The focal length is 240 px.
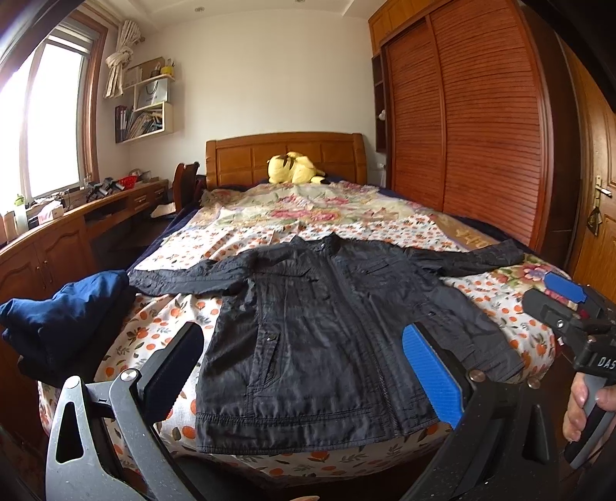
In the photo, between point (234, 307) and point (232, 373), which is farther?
point (234, 307)

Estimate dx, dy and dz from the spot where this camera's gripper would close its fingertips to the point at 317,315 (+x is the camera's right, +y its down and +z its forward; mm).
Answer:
(29, 69, 313)

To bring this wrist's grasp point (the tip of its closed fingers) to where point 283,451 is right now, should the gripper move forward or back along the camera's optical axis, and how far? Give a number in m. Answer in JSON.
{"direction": "forward", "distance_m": 0.075}

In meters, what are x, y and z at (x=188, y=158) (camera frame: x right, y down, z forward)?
(-1.061, -0.952, 1.898)

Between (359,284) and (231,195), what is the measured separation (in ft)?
4.783

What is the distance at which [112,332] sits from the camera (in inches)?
14.12

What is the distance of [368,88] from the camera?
183.5 cm

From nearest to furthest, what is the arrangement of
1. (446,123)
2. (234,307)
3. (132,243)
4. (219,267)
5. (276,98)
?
(234,307) → (219,267) → (446,123) → (132,243) → (276,98)

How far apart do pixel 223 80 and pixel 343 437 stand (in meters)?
2.451

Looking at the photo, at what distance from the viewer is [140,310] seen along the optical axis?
1.570ft

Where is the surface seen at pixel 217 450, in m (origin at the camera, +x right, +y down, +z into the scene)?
(-0.095, 0.213, 0.190)

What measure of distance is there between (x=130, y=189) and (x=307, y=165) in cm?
140.7

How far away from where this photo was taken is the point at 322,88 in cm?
180.2

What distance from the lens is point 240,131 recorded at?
1886 millimetres

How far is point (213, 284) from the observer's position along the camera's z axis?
1.767 feet

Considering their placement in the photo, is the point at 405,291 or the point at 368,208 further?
the point at 368,208

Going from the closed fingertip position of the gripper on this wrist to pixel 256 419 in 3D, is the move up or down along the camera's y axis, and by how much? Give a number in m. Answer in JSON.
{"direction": "down", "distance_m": 0.151}

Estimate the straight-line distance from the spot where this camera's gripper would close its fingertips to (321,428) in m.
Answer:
0.186

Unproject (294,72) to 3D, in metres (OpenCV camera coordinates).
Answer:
(-0.073, -1.747, 1.699)

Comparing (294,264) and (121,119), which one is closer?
(294,264)

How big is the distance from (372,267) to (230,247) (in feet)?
1.525

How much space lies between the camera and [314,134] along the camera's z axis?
1972mm

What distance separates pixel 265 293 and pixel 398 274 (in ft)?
1.075

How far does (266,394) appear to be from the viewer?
26.0 cm

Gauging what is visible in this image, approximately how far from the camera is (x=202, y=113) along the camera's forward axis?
1.737m

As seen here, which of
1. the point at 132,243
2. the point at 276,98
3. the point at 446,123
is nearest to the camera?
the point at 446,123

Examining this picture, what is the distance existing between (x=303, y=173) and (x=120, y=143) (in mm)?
1741
